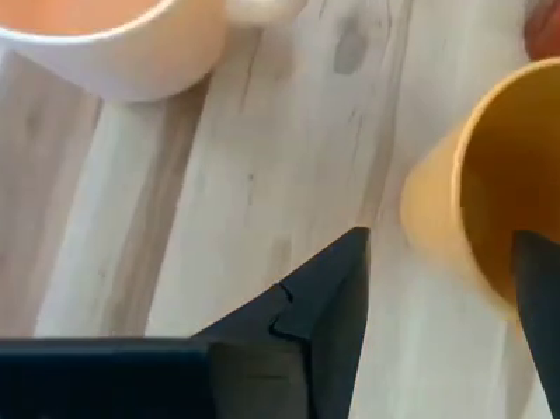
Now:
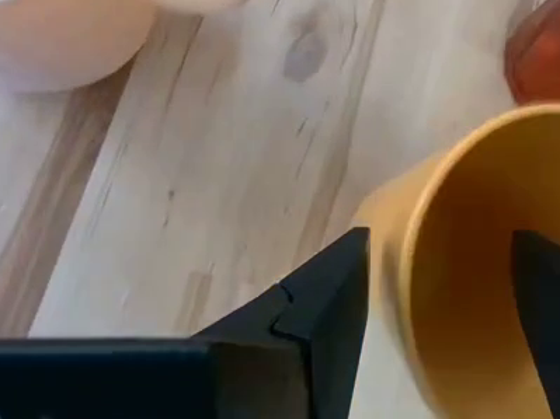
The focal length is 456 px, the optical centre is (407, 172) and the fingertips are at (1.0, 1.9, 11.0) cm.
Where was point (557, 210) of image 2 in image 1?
out of view
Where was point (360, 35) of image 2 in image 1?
[394, 29]
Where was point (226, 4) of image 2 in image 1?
[283, 16]
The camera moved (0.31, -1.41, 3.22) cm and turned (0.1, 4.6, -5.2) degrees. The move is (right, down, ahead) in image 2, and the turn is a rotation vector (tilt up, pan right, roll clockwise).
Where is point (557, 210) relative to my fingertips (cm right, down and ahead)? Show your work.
In image 1: out of view, so can't triangulate
Depth ≈ 15.1 cm
Right of the camera = (x - centre x) * depth / focal length = (557 - 407) * 15.1 / 456 = 5.0 cm
Down from the camera = (y - centre y) * depth / focal length = (210 - 172) * 15.1 / 456 = 1.3 cm
From the fingertips = (right, down, depth) - fingertips = (5.0, 1.3, 15.1) - (1.0, 1.9, 11.0) = (4.0, -0.6, 4.1) cm
Between the fingers? no
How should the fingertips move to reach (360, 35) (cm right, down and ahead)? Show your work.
In image 1: (394, 29)
Lens distortion: small, but the shift is too small to rely on once the turn is undone
Depth ≈ 22.6 cm
Right of the camera = (x - centre x) * depth / focal length = (360 - 407) * 22.6 / 456 = -2.3 cm
Down from the camera = (y - centre y) * depth / focal length = (35 - 172) * 22.6 / 456 = -6.8 cm
From the fingertips = (right, down, depth) - fingertips = (-2.3, -6.8, 22.6) - (1.0, 1.9, 11.0) = (-3.3, -8.7, 11.6) cm
Between the fingers? no
